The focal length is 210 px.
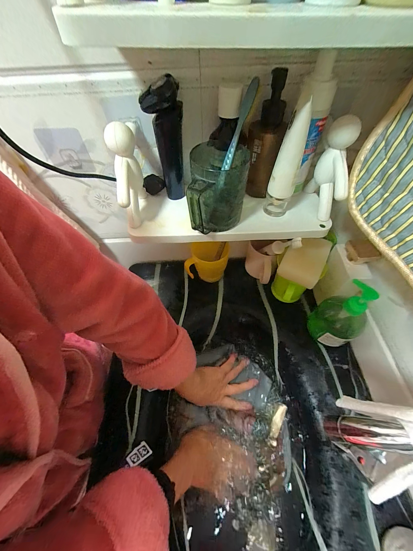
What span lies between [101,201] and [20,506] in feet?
1.397

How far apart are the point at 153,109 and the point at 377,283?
438mm

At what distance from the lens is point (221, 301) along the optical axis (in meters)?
0.543

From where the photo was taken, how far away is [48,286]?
20.8cm

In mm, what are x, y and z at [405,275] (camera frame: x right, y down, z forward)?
(238, 0, 255)

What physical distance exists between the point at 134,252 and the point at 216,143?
0.348 m

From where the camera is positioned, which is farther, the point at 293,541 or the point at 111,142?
the point at 293,541

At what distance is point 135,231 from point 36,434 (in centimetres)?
25.6

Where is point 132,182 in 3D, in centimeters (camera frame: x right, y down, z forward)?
(-10.7, -13.4, 30.6)

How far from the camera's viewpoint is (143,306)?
29.5cm

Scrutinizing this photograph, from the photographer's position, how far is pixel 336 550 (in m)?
0.302

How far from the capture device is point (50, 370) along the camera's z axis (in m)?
0.223

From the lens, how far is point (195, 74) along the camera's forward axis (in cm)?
26.8

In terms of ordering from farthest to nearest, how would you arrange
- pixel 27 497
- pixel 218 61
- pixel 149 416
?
pixel 149 416, pixel 218 61, pixel 27 497

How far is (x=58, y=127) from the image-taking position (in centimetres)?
32.0

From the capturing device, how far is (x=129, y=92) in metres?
0.290

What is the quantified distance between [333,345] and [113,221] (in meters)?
0.531

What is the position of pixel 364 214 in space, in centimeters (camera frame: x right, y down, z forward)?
(21.7, -8.3, 29.2)

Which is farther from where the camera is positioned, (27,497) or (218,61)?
(218,61)

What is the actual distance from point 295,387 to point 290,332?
0.356 ft

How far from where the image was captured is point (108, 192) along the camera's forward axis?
410 mm

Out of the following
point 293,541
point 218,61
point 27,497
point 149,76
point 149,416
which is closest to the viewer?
point 27,497

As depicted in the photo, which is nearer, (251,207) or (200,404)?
(251,207)
